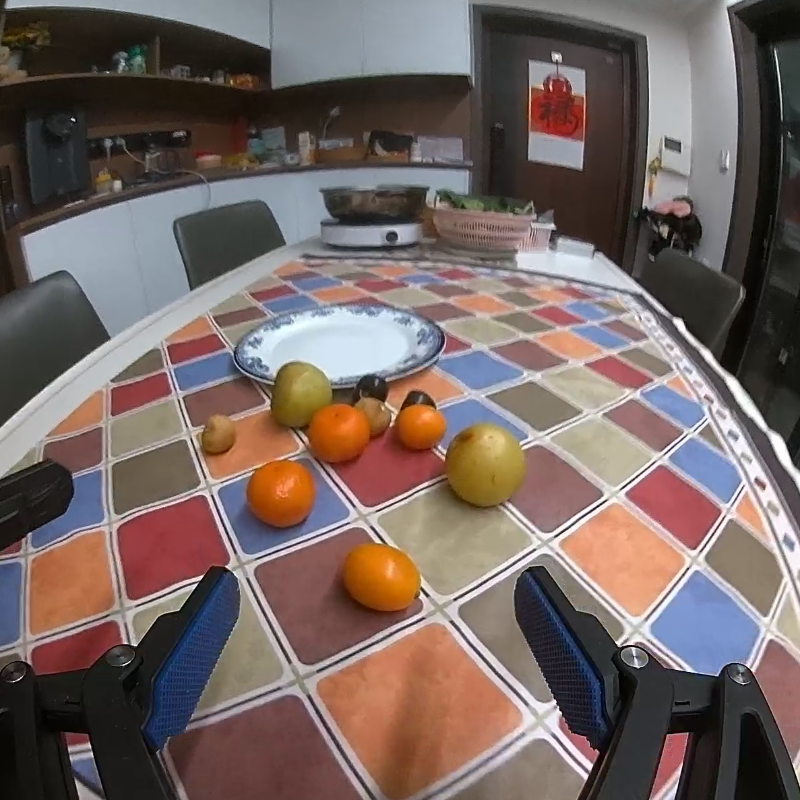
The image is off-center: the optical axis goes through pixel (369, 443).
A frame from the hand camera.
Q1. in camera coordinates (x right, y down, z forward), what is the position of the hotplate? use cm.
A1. -1.7, -47.9, 80.9

